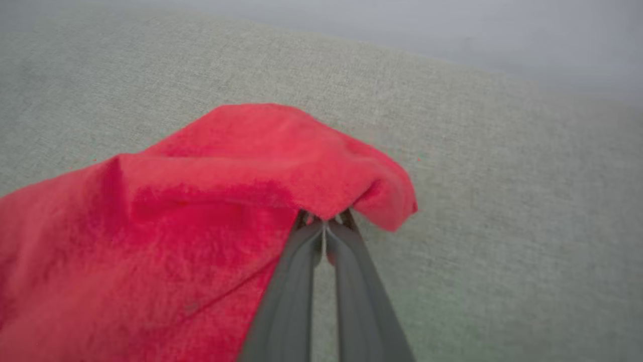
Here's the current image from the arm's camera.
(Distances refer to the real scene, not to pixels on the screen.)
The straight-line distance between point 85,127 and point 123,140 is 3.4 centimeters.
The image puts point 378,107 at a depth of 16.1 centimeters.
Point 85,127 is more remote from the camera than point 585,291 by 4.4 centimeters.
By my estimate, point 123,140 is 15.2 centimeters from the camera.
